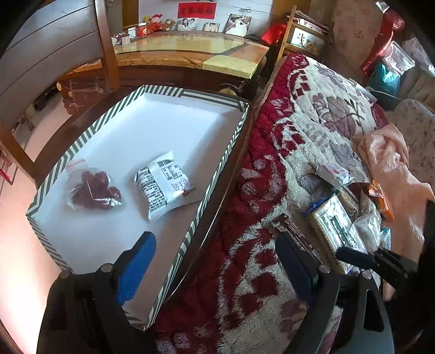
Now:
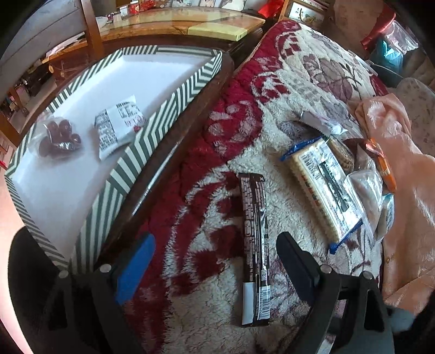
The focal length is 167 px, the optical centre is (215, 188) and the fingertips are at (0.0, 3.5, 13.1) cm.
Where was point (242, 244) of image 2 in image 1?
[275, 285]
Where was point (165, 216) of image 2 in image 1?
[213, 268]
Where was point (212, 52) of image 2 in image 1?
[239, 104]
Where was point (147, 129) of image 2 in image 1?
[204, 201]
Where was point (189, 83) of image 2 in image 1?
[229, 147]
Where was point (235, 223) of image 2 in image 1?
[270, 270]
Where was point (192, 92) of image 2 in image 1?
[229, 153]
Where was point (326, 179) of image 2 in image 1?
[337, 229]
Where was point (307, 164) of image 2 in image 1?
[323, 219]
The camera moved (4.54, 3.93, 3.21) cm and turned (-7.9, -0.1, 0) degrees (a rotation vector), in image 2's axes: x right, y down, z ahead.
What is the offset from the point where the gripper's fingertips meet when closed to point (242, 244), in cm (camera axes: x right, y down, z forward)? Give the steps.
Match in image 1: (275, 285)
Lens distortion: too large to triangulate
Depth ≈ 14.1 cm
Right of the camera ≈ 2.4 cm
Down from the camera ≈ 5.0 cm
Offset = (right, down, depth) - fingertips = (2.4, 5.0, 14.1) - (0.0, 3.5, 13.1) = (2.4, 1.5, 1.0) cm
Is that point where the fingertips would close? maybe
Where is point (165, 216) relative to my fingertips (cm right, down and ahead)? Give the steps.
Match in image 1: (213, 268)
Lens distortion: small
With the camera's turn undone = (213, 268) rotated by (7.9, 0.1, 0) degrees = (213, 241)
Parallax in x = 213 - 165 = 48 px
Pixels from centre = 213 - 215 = -2 px
Depth = (focal length × move right - pixels from centre × move ahead) / parallax = (167 × 4.54 - (-2) × 3.21) / 48 = (758.18 - (-6.42)) / 48 = 764.6 / 48 = 15.9 cm
Right of the camera ≈ -4.9 cm
Down from the camera ≈ 2.9 cm
Offset = (right, down, depth) - fingertips = (-4.9, 2.9, 15.9) - (0.0, 3.5, 13.1) = (-4.9, -0.6, 2.8) cm
Is that point where the fingertips would close? no
